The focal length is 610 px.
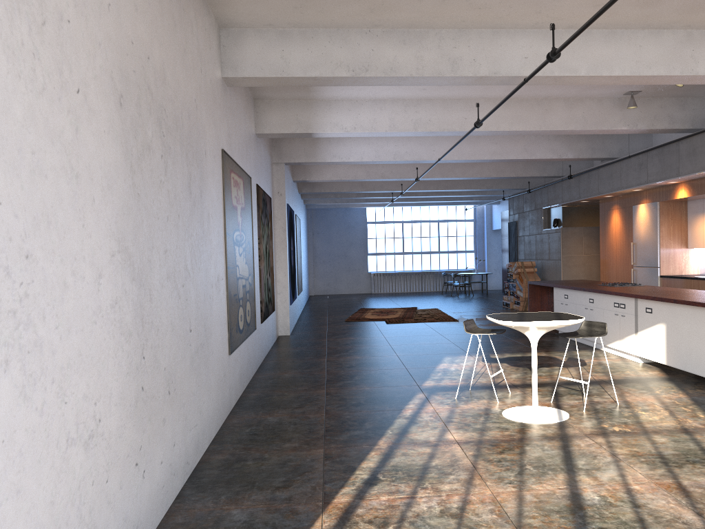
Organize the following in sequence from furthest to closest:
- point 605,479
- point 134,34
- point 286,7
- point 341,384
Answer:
1. point 341,384
2. point 286,7
3. point 605,479
4. point 134,34

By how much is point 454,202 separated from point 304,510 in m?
21.1

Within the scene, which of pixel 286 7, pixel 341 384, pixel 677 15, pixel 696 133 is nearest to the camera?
pixel 286 7

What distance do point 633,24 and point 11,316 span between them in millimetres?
6634

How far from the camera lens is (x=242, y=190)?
25.0 feet

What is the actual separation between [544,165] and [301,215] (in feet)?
25.2

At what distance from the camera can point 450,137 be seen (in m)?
12.4

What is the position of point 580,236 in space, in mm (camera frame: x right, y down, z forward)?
(5037, -1027, 15185)

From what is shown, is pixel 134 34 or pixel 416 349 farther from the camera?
pixel 416 349

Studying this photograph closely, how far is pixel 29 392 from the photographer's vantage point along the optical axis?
214cm

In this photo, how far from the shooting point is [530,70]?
260 inches

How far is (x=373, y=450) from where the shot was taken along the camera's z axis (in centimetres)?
490

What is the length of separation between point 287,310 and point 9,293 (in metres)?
10.4

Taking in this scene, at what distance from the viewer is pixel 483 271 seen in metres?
25.9

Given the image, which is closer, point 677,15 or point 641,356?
point 677,15

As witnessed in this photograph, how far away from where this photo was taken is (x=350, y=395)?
6.86 meters

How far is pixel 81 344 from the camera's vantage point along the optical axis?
259cm

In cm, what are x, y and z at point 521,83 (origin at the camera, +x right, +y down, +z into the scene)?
(149, -203, 634)

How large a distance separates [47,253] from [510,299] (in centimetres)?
1549

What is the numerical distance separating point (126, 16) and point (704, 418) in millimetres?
5593

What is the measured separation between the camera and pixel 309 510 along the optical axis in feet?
12.4

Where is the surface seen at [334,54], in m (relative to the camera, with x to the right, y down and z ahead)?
(-0.47, -2.36, 6.43)

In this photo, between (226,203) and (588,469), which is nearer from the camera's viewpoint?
(588,469)
